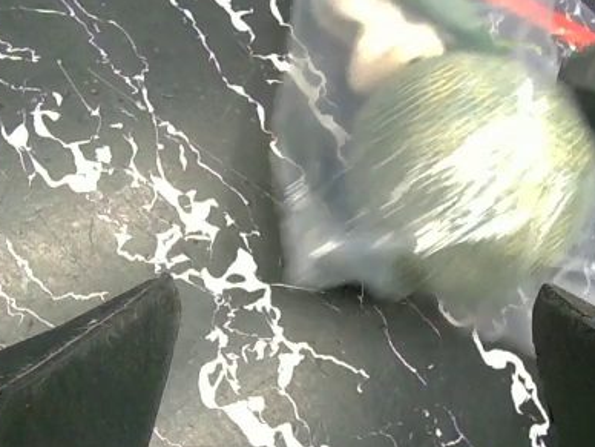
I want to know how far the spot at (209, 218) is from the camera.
~0.293 metres
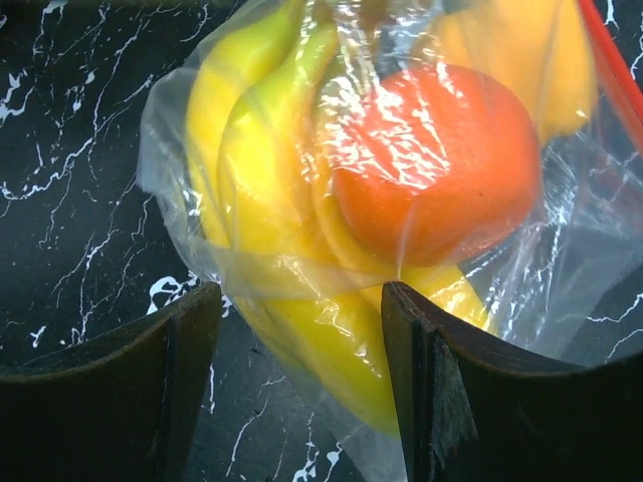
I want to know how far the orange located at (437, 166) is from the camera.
~0.147 metres
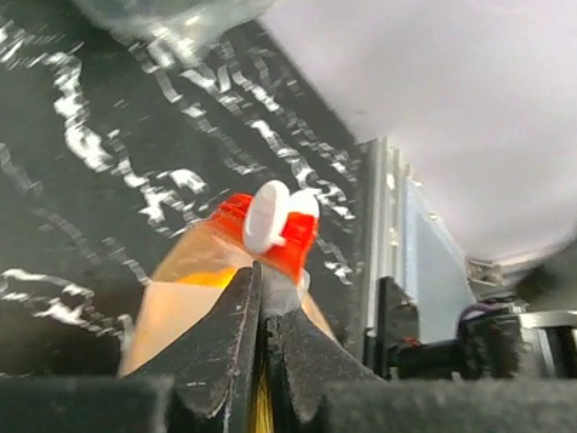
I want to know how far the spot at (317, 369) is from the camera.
~0.083 metres
